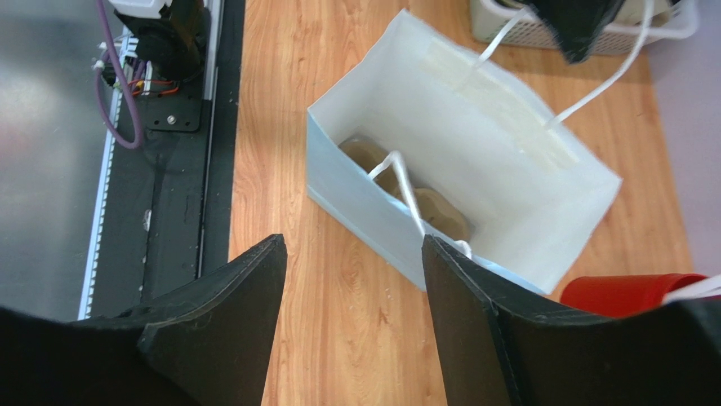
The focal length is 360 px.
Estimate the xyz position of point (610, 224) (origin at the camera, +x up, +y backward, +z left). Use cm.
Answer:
(-3.5, -56.2, -39.7)

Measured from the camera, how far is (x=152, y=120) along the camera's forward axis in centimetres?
48.8

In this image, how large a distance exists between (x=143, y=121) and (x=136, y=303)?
0.781ft

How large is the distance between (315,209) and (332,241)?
1.97 inches

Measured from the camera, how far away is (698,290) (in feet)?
1.30

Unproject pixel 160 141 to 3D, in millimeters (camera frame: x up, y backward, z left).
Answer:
(81, -488, 264)

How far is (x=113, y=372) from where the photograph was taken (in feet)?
0.17

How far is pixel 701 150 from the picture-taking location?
0.56 metres

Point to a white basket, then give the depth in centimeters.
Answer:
(526, 36), 57.0 centimeters

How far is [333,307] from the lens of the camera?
0.48m

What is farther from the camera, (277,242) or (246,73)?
(246,73)

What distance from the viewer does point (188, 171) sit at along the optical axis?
488mm

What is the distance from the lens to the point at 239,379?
0.299 ft

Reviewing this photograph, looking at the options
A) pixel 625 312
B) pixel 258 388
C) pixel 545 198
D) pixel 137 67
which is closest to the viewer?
pixel 258 388

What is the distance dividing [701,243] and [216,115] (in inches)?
29.83

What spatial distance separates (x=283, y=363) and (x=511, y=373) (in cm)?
44.2

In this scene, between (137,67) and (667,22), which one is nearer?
(137,67)

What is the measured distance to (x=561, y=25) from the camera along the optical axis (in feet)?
0.73
